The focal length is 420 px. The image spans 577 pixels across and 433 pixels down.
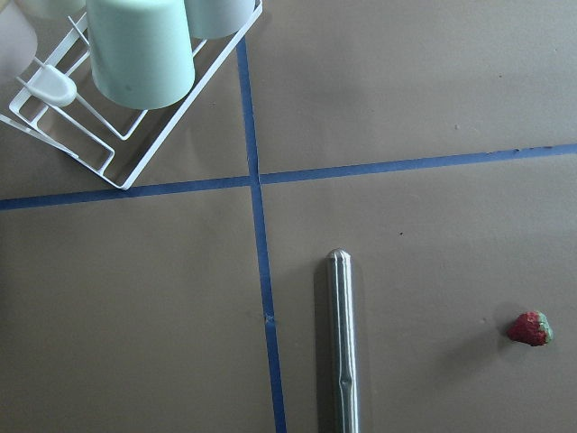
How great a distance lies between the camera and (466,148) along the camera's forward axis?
0.415 meters

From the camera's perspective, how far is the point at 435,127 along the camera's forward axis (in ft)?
1.360

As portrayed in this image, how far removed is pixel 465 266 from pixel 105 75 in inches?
13.83

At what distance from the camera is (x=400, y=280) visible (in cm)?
40.1

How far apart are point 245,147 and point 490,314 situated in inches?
11.23

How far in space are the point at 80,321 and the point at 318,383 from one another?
0.741ft

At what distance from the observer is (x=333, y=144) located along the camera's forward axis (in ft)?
1.338

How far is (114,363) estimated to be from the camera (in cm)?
38.1

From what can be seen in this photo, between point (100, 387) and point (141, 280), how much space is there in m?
0.101

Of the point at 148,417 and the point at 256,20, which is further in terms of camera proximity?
the point at 256,20

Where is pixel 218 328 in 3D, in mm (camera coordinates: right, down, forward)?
(-65, 102, 389)

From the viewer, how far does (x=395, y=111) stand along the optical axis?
41.4 centimetres

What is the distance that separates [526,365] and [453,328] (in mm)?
80

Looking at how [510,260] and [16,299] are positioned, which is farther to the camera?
[510,260]

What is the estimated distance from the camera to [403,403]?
393 mm

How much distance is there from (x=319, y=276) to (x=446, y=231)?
0.132 meters

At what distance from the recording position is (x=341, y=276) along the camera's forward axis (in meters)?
0.382

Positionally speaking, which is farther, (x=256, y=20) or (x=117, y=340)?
(x=256, y=20)

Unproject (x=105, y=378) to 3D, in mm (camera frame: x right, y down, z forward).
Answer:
(-166, 145, 380)

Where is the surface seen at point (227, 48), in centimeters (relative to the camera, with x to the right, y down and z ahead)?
(-5.9, -16.3, 40.2)

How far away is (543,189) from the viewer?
41.6 cm
